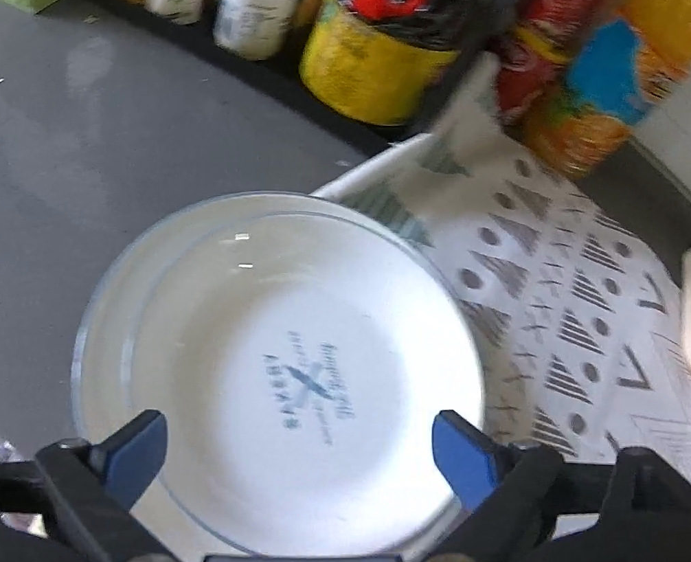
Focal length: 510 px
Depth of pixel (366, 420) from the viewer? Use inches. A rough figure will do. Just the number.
10
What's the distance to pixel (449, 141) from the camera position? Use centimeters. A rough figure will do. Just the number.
39
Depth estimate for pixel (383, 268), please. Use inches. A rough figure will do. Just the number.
11
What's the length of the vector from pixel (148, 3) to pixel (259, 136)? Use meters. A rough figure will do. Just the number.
0.16
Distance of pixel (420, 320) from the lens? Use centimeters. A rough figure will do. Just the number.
29
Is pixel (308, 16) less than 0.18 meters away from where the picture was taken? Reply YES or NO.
NO
